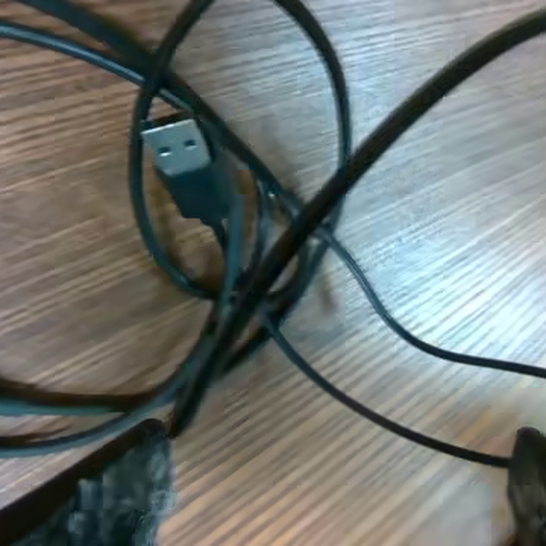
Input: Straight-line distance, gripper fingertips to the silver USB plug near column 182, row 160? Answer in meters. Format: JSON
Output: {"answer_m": 0.083}
